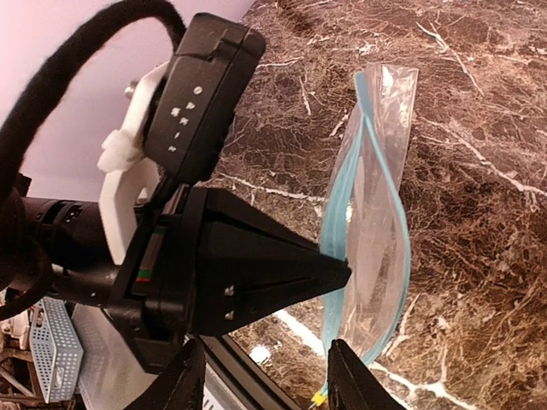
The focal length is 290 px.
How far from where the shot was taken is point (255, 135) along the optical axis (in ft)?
1.506

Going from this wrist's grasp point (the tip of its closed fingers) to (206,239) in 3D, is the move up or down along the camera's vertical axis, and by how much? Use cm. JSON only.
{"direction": "up", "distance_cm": 3.8}

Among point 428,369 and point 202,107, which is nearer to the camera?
point 202,107

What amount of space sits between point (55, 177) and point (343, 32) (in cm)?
65.8

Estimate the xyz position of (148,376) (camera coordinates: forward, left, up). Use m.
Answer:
(0.426, 0.206, -0.299)

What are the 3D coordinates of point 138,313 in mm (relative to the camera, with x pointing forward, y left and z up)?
(86, 42, -36)

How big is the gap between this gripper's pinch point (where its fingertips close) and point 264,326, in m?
0.266

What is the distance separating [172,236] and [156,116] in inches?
2.01

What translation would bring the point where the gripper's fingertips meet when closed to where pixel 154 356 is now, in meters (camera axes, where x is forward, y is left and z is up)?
(0.009, 0.046, -0.010)

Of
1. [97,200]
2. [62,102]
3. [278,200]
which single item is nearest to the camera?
[278,200]

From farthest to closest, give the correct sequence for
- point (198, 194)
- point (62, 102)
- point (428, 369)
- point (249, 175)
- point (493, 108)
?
1. point (62, 102)
2. point (249, 175)
3. point (493, 108)
4. point (428, 369)
5. point (198, 194)

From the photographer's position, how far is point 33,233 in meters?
0.110

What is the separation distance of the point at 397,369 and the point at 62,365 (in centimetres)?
73.0

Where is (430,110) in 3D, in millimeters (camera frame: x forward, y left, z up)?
(302, -198, 114)

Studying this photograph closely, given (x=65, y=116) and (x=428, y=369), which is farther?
(x=65, y=116)

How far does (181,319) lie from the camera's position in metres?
0.092

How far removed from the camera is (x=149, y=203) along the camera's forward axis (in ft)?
0.402

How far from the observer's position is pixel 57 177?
54.5cm

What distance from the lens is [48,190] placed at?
1.764 feet

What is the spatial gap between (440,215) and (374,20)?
340 millimetres

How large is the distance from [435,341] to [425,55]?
35.5cm

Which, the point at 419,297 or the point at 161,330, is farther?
the point at 419,297

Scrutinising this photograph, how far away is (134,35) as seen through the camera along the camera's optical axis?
54.2 cm

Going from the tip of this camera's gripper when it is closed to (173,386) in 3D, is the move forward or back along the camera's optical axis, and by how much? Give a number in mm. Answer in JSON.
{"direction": "back", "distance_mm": 30}

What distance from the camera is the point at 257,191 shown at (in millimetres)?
418

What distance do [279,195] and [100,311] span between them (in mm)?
514

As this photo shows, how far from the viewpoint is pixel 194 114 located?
79 mm
